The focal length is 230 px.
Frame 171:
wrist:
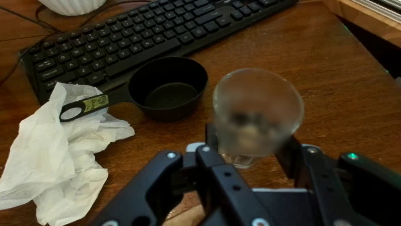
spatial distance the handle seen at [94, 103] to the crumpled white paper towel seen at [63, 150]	5.9 cm.
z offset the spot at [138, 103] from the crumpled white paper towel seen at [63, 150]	3.7 cm.
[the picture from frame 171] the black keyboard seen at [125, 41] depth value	33.5 cm.
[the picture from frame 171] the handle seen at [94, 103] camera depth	24.8 cm.
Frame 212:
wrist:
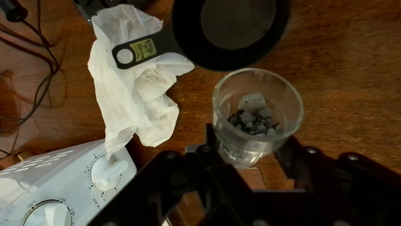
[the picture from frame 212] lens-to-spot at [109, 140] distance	24.7 cm.
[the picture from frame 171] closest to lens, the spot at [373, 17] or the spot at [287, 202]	The spot at [287, 202].
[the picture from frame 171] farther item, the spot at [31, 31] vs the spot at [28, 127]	The spot at [31, 31].
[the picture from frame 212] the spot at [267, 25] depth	19.0 cm.
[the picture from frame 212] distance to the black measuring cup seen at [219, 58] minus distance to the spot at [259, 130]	4.5 cm.
